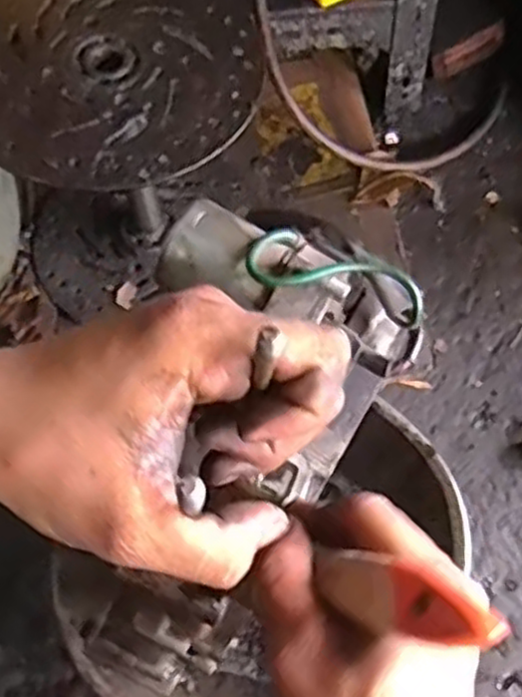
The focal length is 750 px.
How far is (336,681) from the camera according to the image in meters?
0.239

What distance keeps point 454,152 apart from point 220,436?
0.597 metres

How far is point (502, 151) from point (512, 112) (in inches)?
2.03

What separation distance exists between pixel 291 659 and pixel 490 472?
1.340ft

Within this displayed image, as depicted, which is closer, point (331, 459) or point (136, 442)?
point (136, 442)

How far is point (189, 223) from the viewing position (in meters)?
0.368

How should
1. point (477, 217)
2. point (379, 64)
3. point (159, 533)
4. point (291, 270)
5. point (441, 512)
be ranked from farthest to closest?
point (379, 64), point (477, 217), point (441, 512), point (291, 270), point (159, 533)

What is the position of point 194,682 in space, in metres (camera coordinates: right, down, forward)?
(-0.048, 0.240, 0.524)

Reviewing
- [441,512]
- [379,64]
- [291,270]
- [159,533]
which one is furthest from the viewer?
[379,64]

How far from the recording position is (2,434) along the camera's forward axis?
0.223 metres

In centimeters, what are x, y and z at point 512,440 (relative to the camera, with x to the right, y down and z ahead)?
(21.9, 8.0, 62.8)

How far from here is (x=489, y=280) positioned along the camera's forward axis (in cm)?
71.0

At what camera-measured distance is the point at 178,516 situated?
21.6 cm

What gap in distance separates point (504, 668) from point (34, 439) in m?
0.458

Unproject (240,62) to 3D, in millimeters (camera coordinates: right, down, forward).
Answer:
(-13, -201, 557)

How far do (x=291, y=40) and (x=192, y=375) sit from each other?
0.569 meters

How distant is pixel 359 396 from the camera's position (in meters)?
0.374

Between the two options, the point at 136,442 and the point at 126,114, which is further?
the point at 126,114

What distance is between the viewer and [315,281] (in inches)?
13.77

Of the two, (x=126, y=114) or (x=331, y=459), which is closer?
(x=331, y=459)

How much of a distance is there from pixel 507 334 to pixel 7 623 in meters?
0.492

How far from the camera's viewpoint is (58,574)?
1.664 feet

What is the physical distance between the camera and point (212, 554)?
0.713 ft
